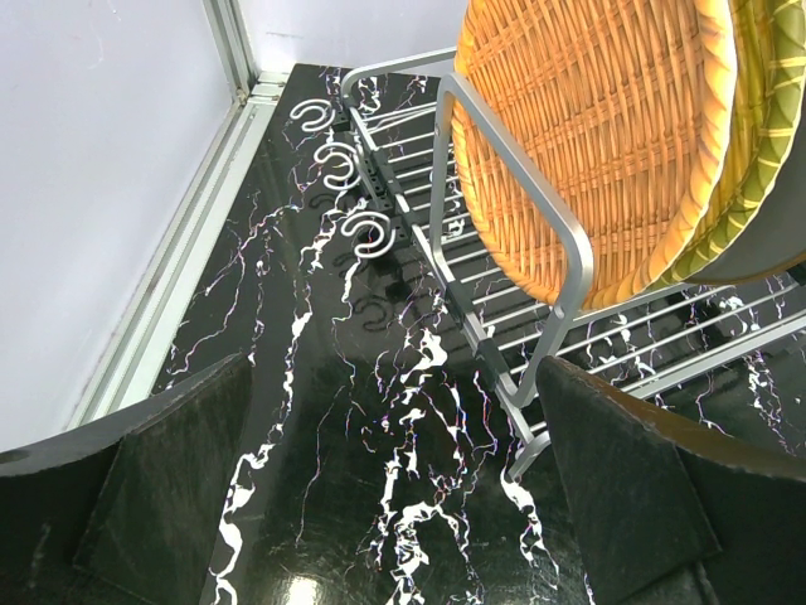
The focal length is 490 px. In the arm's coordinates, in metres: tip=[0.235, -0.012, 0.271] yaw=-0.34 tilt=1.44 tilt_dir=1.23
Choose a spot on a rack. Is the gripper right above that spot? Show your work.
Rack: at (574, 247)
Where the gripper would land: (397, 520)
Gap right in the picture: about 0.072 m
Gap up in the picture: about 0.066 m
Picture right, in the arm's axes = (cos(yaw), sin(yaw)) = (cos(-0.34), sin(-0.34)) = (0.943, -0.333)
Picture up, in the arm's axes = (-sin(yaw), cos(yaw)) = (0.333, 0.943)
Move = gap right * picture right + gap up * picture up = 0.072 * (0.943, -0.333) + 0.066 * (0.333, 0.943) = (0.090, 0.038) m
New position = tip + move = (0.235, -0.012) + (0.090, 0.038) = (0.325, 0.026) m
Distance to move = sqrt(0.090^2 + 0.038^2) = 0.098 m
Lined up (within 0.02 m)? 0.098 >= 0.02, so no
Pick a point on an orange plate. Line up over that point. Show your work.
Orange plate: at (592, 127)
Where the gripper would land: (397, 520)
Gap right in the picture: about 0.082 m
Gap up in the picture: about 0.114 m
Picture right, in the arm's axes = (cos(yaw), sin(yaw)) = (cos(-0.34), sin(-0.34)) = (0.943, -0.333)
Picture up, in the arm's axes = (-sin(yaw), cos(yaw)) = (0.333, 0.943)
Move = gap right * picture right + gap up * picture up = 0.082 * (0.943, -0.333) + 0.114 * (0.333, 0.943) = (0.115, 0.080) m
New position = tip + move = (0.235, -0.012) + (0.115, 0.080) = (0.350, 0.068) m
Distance to move = sqrt(0.115^2 + 0.080^2) = 0.140 m
Lined up already (within 0.02 m)? 0.140 >= 0.02, so no
